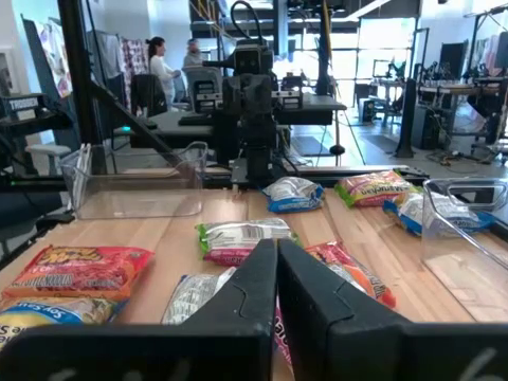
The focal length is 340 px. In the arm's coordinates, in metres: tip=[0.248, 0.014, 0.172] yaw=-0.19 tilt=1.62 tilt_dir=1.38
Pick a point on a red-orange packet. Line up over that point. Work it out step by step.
Red-orange packet: at (69, 271)
Going straight down, the gripper lands: below the picture
Gap right in the picture ≈ -0.211 m
Gap up in the picture ≈ 0.237 m
Picture right, in the arm's axes = (cos(yaw), sin(yaw)) = (cos(-0.19), sin(-0.19)) = (0.982, -0.189)
Picture up, in the arm's axes = (-sin(yaw), cos(yaw)) = (0.189, 0.982)
Move = gap right · picture right + gap up · picture up = -0.211 · (0.982, -0.189) + 0.237 · (0.189, 0.982) = (-0.162, 0.273) m
New position = tip + move = (0.248, 0.014) + (-0.162, 0.273) = (0.086, 0.287) m
Length of the move = √((-0.162)² + 0.273²) = 0.317 m
Lined up to begin with (within 0.02 m)? 0.317 ≥ 0.02, so no
